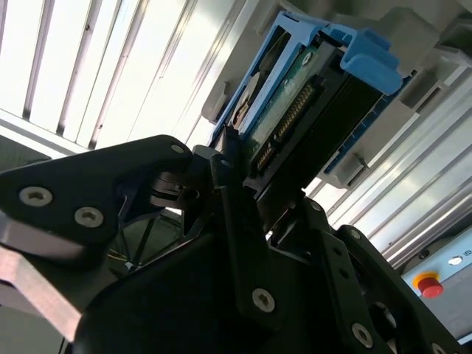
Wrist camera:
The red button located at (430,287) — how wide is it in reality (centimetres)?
2.7 centimetres
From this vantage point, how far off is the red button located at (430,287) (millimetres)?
399 millimetres
